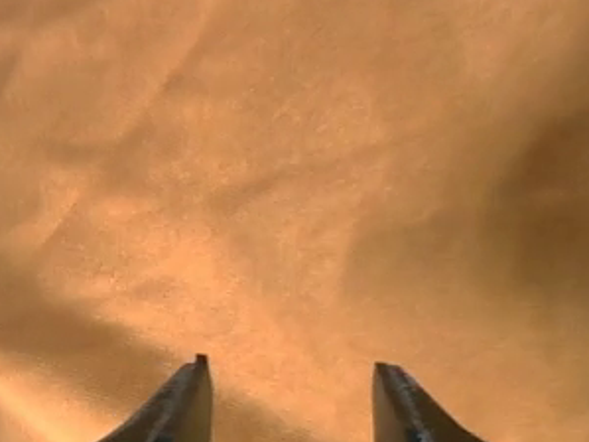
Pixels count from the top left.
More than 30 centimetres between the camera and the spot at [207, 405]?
Nope.
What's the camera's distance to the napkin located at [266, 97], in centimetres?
Approximately 18.0 centimetres.
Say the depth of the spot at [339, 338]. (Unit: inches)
Approximately 7.5 inches.
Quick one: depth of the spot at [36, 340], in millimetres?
Approximately 222 millimetres.
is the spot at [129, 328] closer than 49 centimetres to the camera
Yep.
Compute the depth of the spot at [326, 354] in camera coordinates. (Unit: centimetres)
Approximately 19.3 centimetres.
